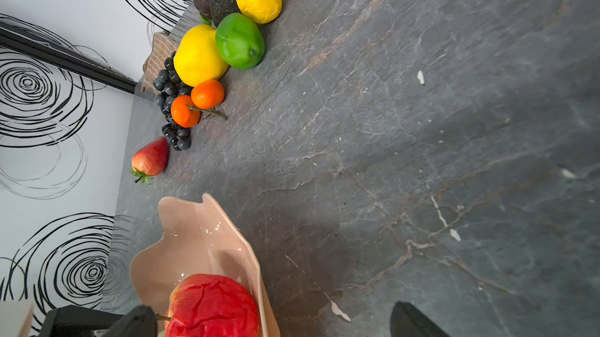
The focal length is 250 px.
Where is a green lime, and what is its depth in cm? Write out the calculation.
Position in the image: (239, 38)
Edges: (220, 23), (259, 61)
Apparent size = sqrt((259 - 220)^2 + (61 - 23)^2) = 54 px
Real size: about 5.6 cm
Distance = focal length * real size / apparent size = 250 * 5.6 / 54 = 25.9 cm
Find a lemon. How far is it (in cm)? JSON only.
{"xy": [199, 62], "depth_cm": 32.1}
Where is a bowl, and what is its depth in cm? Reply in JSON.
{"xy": [201, 245], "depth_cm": 26.8}
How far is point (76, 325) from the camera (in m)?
0.223
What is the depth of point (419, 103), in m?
0.155
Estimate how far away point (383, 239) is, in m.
0.157
